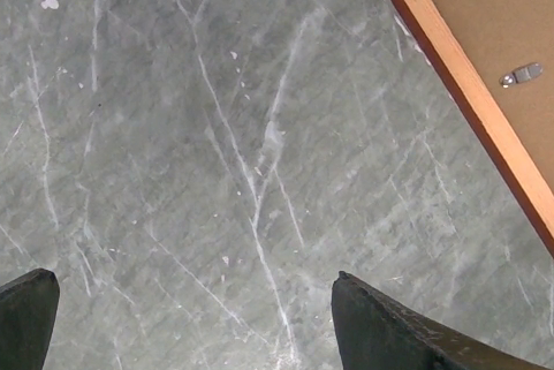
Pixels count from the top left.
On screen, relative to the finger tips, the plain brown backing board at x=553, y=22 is higher.
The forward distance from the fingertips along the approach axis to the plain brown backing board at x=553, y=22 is 0.192 m.
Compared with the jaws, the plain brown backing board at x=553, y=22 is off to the right.
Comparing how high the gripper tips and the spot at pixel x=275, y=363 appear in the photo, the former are higher.
